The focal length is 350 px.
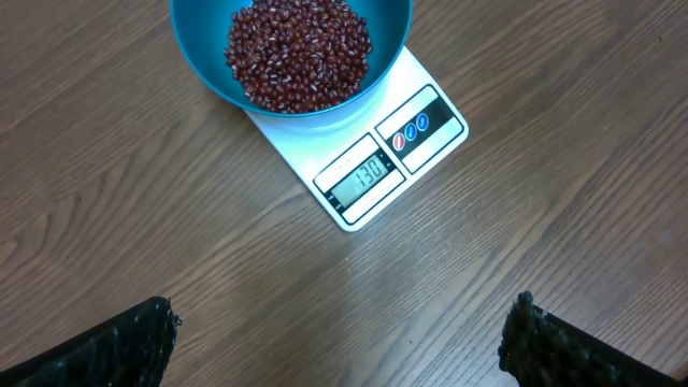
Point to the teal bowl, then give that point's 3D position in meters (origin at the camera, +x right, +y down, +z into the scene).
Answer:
[204, 54], at (-0.106, -0.106, 0.262)

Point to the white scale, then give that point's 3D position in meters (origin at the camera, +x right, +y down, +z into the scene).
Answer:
(312, 145), at (-0.030, -0.043, 0.310)

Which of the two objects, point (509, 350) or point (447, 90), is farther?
point (447, 90)

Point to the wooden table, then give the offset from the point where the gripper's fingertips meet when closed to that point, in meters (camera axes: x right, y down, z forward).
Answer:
(559, 161), offset (0.211, -0.066, 0.246)

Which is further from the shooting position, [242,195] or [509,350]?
[242,195]

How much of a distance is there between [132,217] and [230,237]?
93 millimetres

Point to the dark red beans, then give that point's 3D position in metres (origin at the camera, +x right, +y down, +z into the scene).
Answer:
(299, 52), at (-0.037, -0.114, 0.280)

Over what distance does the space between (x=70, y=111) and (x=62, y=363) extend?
36.2 centimetres

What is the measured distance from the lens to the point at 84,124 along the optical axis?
330 millimetres

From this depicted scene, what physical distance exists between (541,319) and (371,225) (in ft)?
0.818

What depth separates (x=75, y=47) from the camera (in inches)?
13.22

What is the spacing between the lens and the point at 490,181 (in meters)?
0.337

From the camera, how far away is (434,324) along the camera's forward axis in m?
0.325

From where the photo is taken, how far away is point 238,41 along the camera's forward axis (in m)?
0.293

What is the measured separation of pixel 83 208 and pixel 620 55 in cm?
54.8

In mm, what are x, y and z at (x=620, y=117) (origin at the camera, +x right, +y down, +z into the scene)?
(276, -77, 347)

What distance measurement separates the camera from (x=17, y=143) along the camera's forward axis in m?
0.326

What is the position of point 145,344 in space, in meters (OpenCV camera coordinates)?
(-0.048, 0.036, 0.082)

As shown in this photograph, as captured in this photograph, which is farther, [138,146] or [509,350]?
[138,146]

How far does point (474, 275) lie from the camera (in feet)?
1.082

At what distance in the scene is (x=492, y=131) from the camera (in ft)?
1.120
